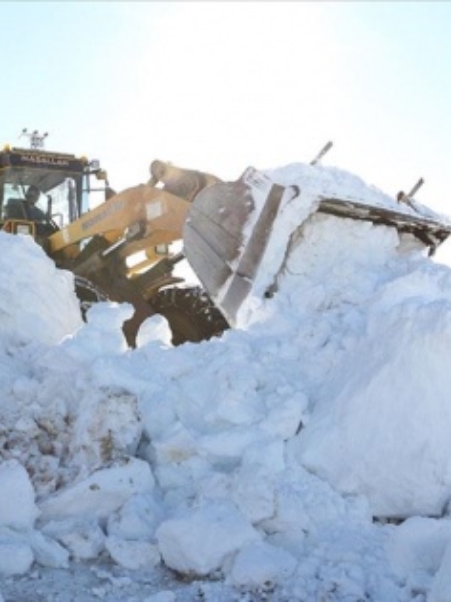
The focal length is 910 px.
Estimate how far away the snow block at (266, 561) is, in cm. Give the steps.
Edges: (230, 565), (296, 564)
Physical span ≈ 25.2 cm
Span in the image = √((296 − 230)² + (565 − 564)²) = 66 px
Distance from the camera = focal length × physical span ÷ span in the image = 910 × 25.2 ÷ 66 = 347.5 cm
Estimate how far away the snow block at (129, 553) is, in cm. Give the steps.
Edges: (106, 549), (161, 557)
Physical span ≈ 22.4 cm
Span in the image = √((161 − 106)² + (557 − 549)²) = 56 px
Distance from the camera = focal length × physical span ÷ span in the image = 910 × 22.4 ÷ 56 = 364.0 cm
